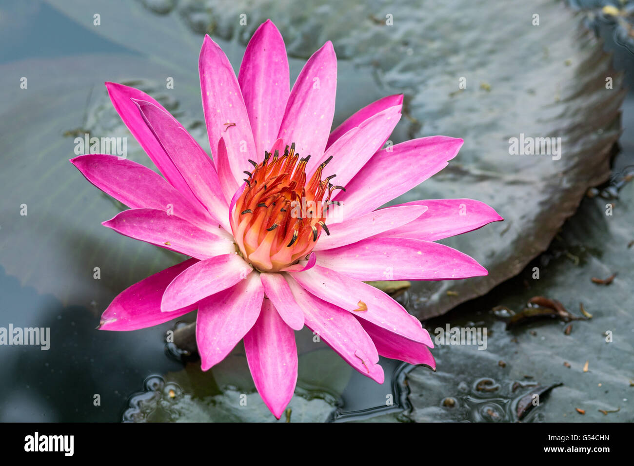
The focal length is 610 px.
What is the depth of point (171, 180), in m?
0.207
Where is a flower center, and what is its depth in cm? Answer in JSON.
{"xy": [281, 211], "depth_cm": 21.4}
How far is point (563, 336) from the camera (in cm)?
27.8
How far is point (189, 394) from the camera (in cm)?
24.7
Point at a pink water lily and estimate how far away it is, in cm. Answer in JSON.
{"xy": [283, 217], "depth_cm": 21.3}
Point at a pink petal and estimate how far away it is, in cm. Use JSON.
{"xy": [399, 261], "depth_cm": 21.5}
